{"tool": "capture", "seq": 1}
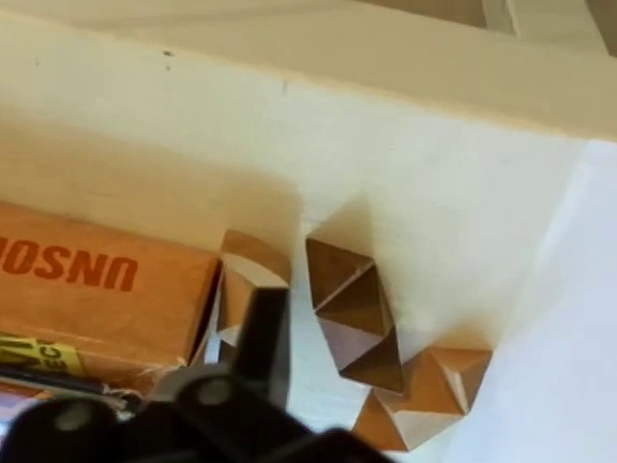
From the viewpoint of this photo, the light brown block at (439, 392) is 11.5 inches away.
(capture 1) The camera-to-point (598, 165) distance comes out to 9.4 inches.
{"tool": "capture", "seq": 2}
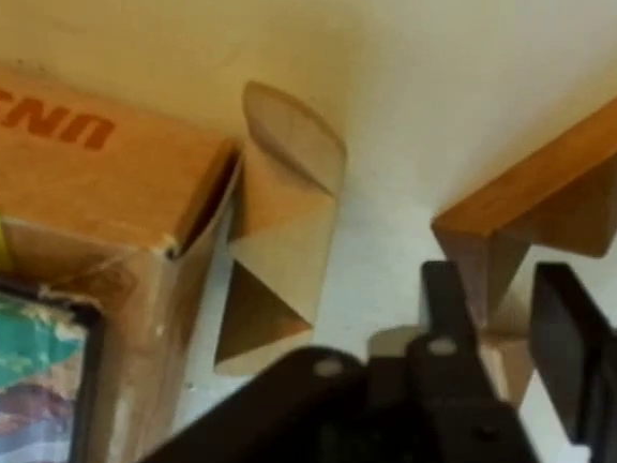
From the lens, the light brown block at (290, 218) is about 6.7 inches away.
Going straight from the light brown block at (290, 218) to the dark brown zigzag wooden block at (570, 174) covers 2.4 inches.
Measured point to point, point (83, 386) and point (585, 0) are 5.0 inches apart.
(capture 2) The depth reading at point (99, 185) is 5.9 inches.
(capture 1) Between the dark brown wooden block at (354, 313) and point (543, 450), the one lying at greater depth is point (543, 450).
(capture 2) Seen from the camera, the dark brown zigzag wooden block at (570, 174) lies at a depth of 6.7 inches.
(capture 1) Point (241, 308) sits 10.4 inches from the camera.
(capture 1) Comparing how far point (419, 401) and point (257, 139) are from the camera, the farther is point (419, 401).
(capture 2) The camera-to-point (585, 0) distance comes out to 6.4 inches.
